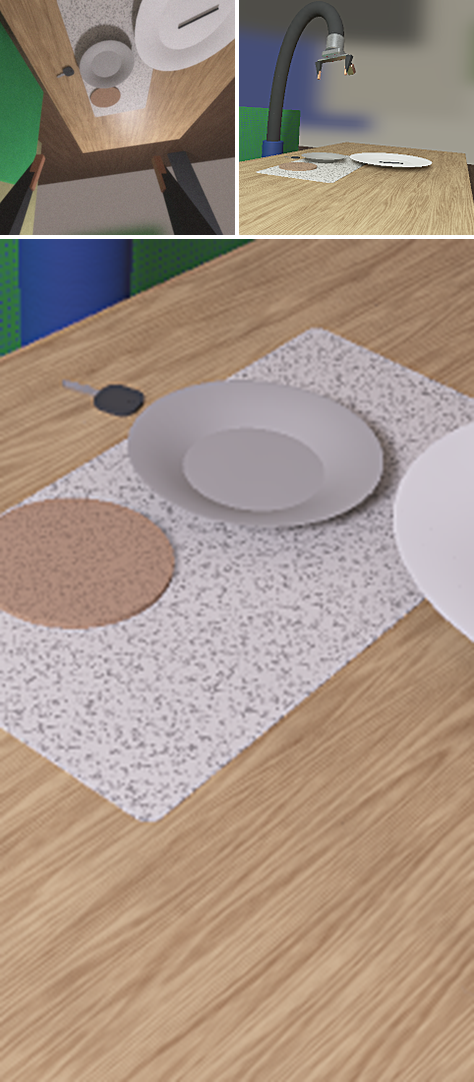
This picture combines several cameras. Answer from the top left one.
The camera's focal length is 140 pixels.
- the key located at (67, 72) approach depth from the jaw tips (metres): 0.300
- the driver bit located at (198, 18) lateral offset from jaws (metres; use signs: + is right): 0.212
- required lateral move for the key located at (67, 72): left
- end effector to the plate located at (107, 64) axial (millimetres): 306
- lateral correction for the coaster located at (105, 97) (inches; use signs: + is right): 0.7
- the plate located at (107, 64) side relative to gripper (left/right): right
